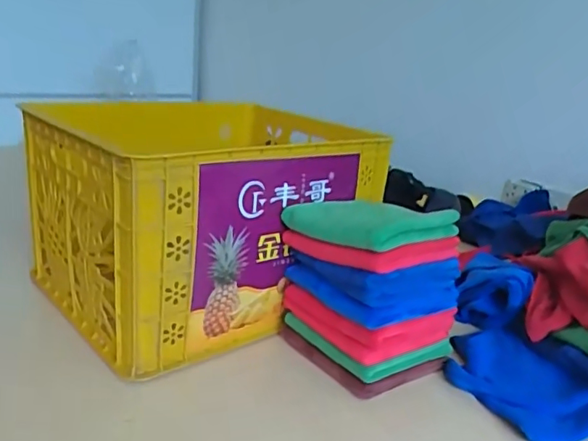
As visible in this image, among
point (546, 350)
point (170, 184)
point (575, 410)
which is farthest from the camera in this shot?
point (546, 350)

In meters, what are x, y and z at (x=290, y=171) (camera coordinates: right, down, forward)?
(-0.006, -0.071, 0.779)

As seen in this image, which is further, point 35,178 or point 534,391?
point 35,178

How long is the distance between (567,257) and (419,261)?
0.34 m

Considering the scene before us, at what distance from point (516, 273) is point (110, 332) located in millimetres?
667

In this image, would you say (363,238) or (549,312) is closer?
(363,238)

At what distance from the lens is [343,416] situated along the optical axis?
709mm

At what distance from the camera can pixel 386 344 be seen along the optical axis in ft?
2.25

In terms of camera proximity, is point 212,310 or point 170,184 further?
point 212,310

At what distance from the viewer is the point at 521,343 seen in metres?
0.87

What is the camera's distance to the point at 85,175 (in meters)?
0.72

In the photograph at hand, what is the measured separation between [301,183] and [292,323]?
8.33 inches

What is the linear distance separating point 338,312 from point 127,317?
0.27m

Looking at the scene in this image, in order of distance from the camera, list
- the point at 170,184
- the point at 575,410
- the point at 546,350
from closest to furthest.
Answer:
the point at 170,184, the point at 575,410, the point at 546,350

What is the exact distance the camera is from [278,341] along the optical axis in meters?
0.83

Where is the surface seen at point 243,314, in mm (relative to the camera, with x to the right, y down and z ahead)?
(-74, 136, 780)

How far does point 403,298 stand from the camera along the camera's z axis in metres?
0.69

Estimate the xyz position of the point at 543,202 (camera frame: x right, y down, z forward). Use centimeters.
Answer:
(70.2, -5.2, 153.1)

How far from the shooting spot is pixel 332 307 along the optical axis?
728 millimetres

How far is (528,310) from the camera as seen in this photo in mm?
892

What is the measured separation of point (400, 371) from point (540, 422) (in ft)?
0.58

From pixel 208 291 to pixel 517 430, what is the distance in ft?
1.37

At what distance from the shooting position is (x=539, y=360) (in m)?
0.81
